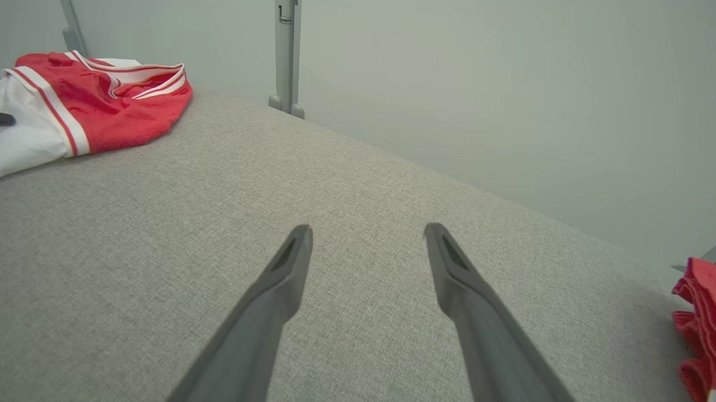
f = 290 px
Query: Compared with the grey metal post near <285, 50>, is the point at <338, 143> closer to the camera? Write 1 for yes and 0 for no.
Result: 1
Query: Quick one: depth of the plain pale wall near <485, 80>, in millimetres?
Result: 520
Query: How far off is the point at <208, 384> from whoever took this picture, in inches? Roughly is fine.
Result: 2
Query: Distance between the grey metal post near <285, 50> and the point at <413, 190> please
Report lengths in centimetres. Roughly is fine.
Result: 55
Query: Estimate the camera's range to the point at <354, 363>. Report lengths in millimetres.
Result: 162
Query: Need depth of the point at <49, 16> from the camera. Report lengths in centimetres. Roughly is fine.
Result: 90
